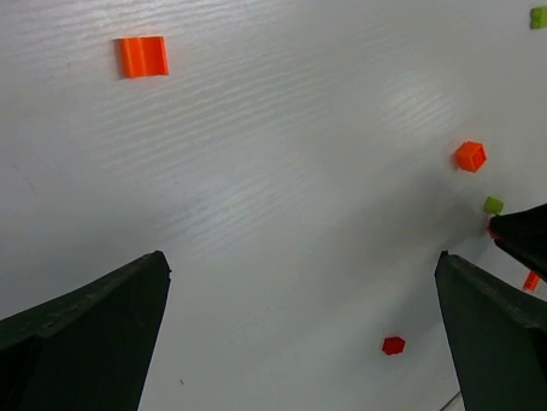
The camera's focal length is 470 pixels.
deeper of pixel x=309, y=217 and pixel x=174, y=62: pixel x=309, y=217
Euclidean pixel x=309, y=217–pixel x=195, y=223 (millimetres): 70
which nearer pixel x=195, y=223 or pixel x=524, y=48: pixel x=195, y=223
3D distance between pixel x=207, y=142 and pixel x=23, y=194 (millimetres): 80
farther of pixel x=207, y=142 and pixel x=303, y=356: pixel x=303, y=356
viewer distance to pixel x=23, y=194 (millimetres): 195
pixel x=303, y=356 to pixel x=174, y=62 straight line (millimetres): 195
